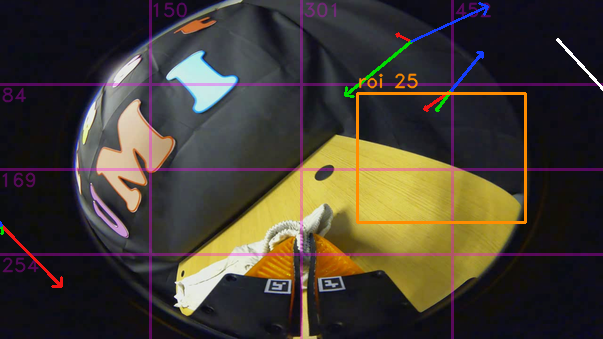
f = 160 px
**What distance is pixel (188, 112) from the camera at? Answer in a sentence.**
From where the picture was taken, pixel (188, 112) is about 0.31 m away.

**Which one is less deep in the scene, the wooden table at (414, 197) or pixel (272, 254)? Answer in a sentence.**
Comparing the wooden table at (414, 197) and pixel (272, 254), the smaller distance from the camera belongs to pixel (272, 254).

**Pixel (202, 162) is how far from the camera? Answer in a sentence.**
The estimated depth of pixel (202, 162) from the camera is 0.37 m.

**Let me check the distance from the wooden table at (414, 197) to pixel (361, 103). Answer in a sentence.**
The actual distance between the wooden table at (414, 197) and pixel (361, 103) is close to 0.43 m.

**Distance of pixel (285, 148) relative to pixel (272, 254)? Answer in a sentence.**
distance from pixel (272, 254) to pixel (285, 148) is roughly 0.38 m

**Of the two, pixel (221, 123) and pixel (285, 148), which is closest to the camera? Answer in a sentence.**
Of pixel (285, 148) and pixel (221, 123), the one nearer the lens is pixel (221, 123).

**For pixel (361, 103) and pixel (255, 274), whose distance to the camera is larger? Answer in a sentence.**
Depth comparison of pixel (361, 103) and pixel (255, 274): the farther is pixel (361, 103).

